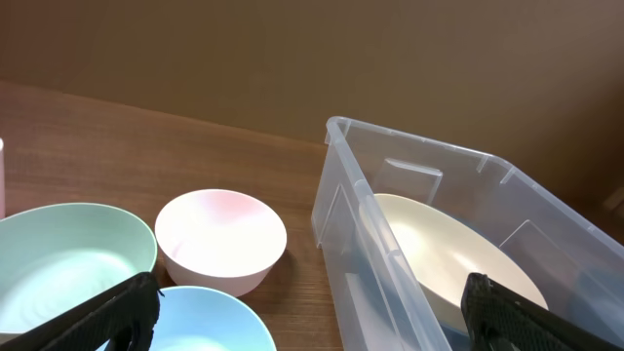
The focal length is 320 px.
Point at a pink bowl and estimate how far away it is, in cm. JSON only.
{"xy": [219, 230], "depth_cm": 34.4}
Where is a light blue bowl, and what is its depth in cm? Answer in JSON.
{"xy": [207, 322], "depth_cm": 23.9}
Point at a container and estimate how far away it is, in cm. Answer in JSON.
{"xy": [382, 160], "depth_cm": 41.9}
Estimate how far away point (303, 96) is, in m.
0.59
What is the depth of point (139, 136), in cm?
47.9
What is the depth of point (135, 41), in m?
0.50
